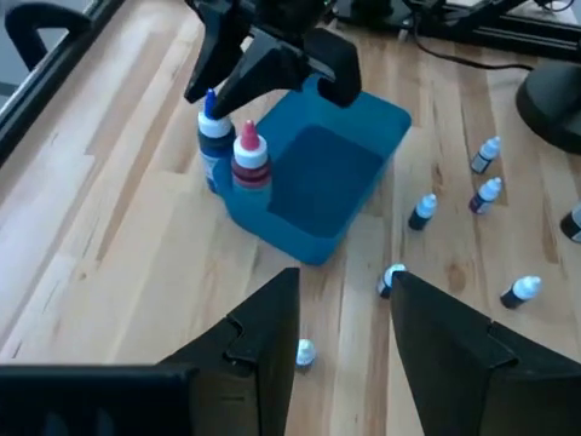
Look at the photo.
what is distance of the blue-topped food coloring bottle at column 213, row 130 to the camera
(Unit: centimeters) Digits only.
33.6
Is it pixel column 524, row 137 or the red-topped bottle at column 251, row 156 that's closer to the camera?
red-topped bottle at column 251, row 156
Pixel column 133, row 269 vs pixel column 431, row 342: is the first one nearer the camera?
No.
